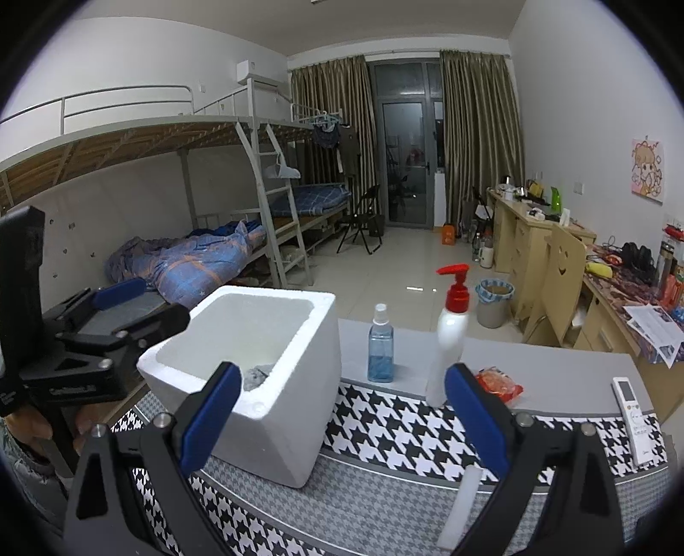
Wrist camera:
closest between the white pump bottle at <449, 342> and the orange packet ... the white pump bottle
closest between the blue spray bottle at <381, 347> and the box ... the box
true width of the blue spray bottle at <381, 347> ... 3.6 centimeters
